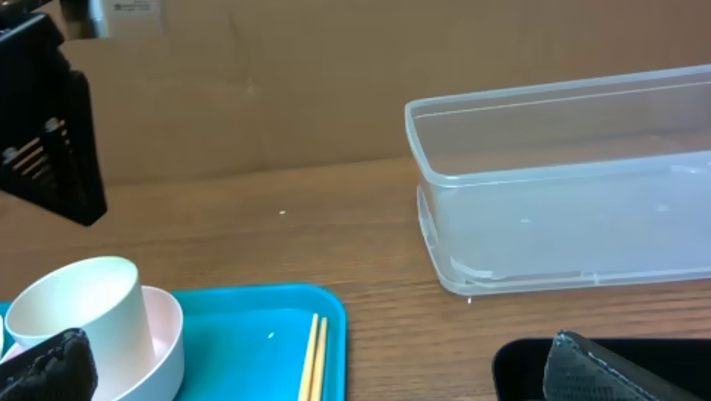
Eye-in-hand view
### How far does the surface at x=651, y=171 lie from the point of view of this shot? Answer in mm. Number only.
323

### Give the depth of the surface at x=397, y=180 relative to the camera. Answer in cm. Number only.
57.6

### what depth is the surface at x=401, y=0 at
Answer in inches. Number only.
21.1

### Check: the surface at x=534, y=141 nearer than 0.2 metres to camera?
Nope

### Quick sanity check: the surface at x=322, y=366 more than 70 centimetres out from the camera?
Nope

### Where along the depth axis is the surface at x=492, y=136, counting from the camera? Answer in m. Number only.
0.491

